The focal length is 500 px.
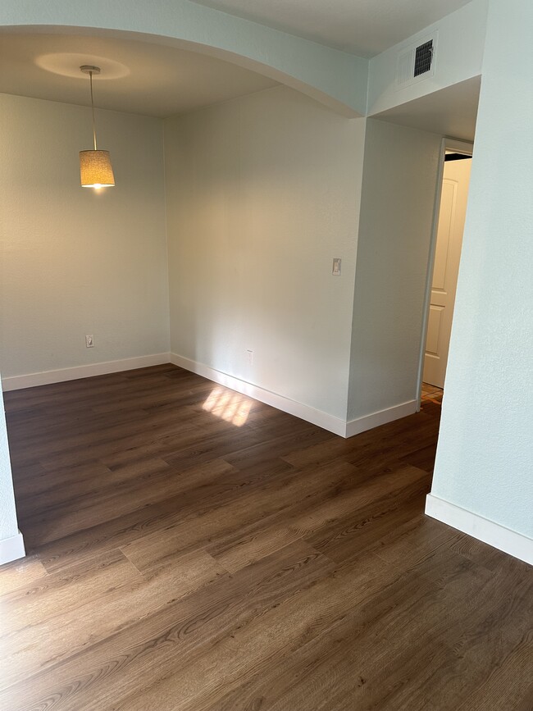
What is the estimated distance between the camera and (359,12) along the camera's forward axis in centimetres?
243

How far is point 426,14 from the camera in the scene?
2453mm

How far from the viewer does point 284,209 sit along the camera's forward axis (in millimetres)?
3832

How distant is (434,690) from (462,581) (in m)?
0.61

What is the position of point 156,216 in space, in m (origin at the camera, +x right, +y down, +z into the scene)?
(-1.15, -1.45, 5.21)

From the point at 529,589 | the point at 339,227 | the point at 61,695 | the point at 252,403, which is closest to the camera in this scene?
the point at 61,695

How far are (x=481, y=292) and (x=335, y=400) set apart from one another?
1553 mm

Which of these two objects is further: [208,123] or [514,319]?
[208,123]

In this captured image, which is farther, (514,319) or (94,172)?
(94,172)

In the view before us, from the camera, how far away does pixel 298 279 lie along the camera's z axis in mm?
3805

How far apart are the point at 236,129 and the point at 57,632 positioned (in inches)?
148

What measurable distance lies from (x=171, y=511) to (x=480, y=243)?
2072mm

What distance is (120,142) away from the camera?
482 centimetres

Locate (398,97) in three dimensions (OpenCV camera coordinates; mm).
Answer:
(762, -1481, 2867)

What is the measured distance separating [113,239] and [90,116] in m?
1.11

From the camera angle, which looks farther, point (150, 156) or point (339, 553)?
point (150, 156)

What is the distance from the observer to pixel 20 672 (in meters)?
1.72

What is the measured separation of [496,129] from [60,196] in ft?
12.4

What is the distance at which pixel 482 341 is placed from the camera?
2371mm

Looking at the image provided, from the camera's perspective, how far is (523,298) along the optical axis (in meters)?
2.21

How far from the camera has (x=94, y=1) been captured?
2072mm

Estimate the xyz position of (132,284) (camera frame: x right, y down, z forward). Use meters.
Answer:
(-1.39, -0.73, 5.16)

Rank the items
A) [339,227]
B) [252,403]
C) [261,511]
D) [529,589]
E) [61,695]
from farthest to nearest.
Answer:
[252,403] > [339,227] > [261,511] > [529,589] > [61,695]
